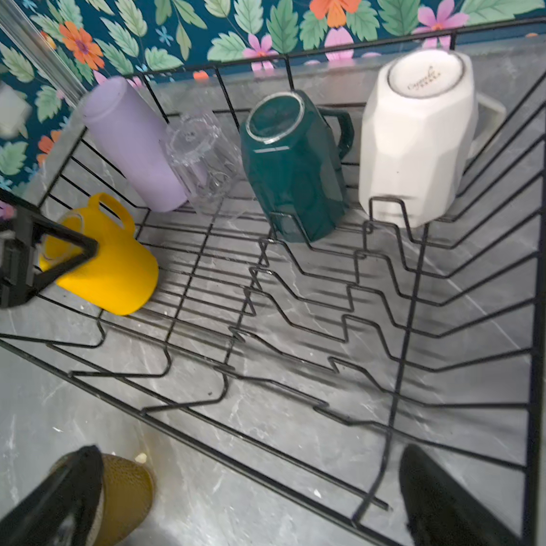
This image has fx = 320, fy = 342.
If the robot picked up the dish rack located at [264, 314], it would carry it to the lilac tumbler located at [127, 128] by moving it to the left in the frame.
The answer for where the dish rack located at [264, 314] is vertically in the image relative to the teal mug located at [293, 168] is down.
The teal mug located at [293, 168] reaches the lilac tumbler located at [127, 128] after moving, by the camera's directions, 16 cm left, 7 cm up and 9 cm forward.
